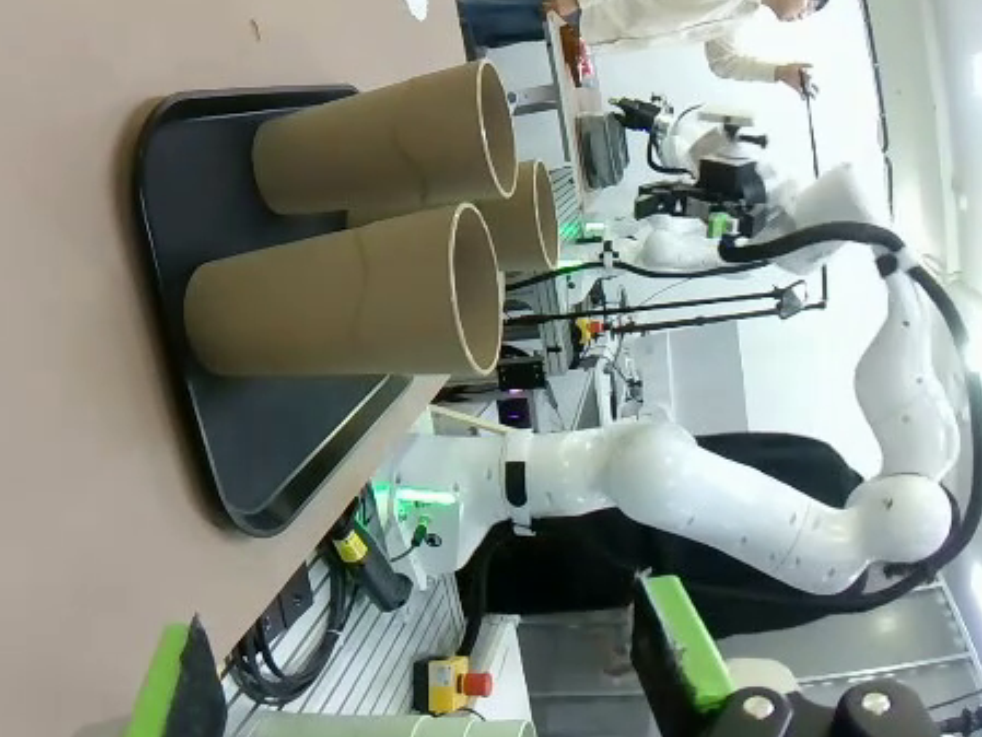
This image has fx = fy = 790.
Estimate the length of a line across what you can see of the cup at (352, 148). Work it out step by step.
Real size ≈ 16.8 cm
Edges: (255, 162), (510, 126)
Apparent size = √((510 − 255)² + (162 − 126)²) = 258 px
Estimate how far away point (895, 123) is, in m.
4.026
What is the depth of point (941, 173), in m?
4.010
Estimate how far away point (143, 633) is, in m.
0.359
